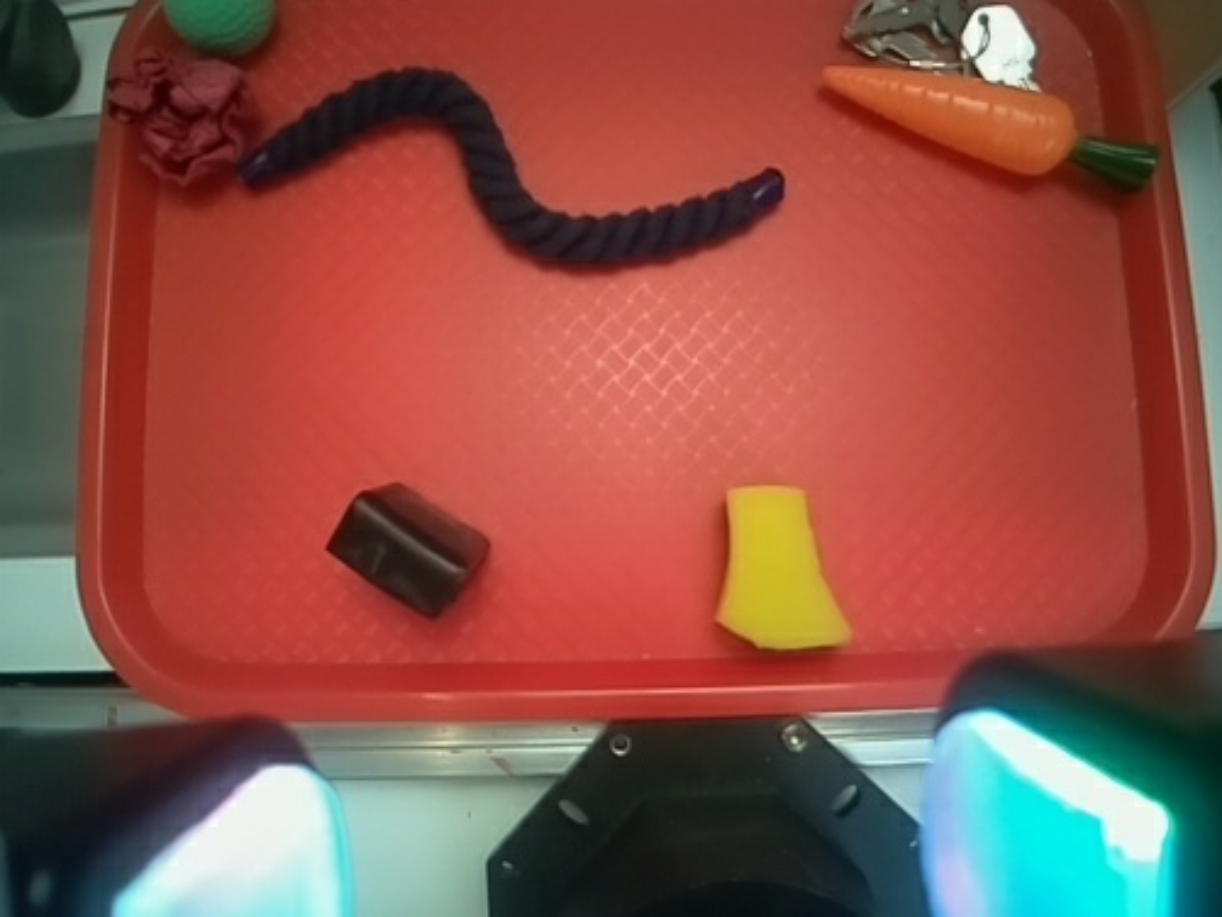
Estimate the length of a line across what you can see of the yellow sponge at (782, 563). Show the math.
Physical size ≈ 5.7 cm
Edges: (782, 486), (782, 649)
Size in the image = 649 - 486 = 163 px
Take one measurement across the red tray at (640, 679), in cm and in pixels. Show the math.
Physical size ≈ 40.6 cm
Edges: (89, 329), (1189, 307)
Size in the image = sqrt((1189 - 89)^2 + (329 - 307)^2) = 1100 px
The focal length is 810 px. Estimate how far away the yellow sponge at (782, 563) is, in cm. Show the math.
Depth = focal length * physical size / size in the image = 810 * 5.7 / 163 = 28.3 cm
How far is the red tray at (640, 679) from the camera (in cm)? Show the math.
Depth = focal length * physical size / size in the image = 810 * 40.6 / 1100 = 29.9 cm
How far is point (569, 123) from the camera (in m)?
0.31
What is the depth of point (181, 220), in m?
0.30
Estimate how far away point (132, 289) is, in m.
0.29
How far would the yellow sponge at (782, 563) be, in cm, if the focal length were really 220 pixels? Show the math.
Depth = focal length * physical size / size in the image = 220 * 5.7 / 163 = 7.7 cm
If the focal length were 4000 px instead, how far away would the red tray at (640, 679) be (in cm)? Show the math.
Depth = focal length * physical size / size in the image = 4000 * 40.6 / 1100 = 147.6 cm
